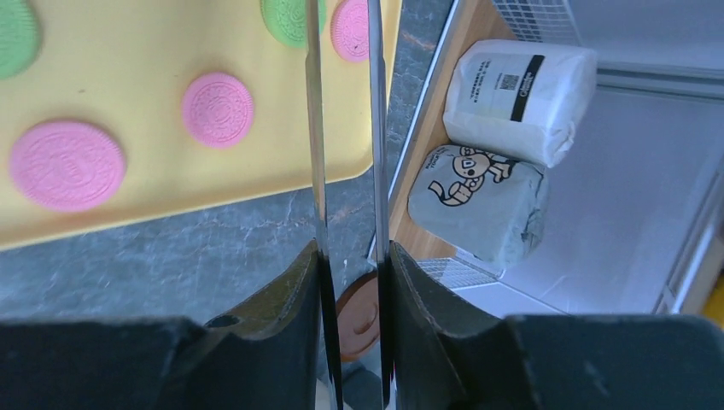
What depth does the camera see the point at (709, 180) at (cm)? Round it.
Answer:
I'd estimate 44 cm.
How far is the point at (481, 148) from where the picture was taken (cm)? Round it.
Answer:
37 cm or so.
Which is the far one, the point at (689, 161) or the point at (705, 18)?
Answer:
The farther one is the point at (689, 161).
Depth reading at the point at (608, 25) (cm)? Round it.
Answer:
Estimated at 45 cm.
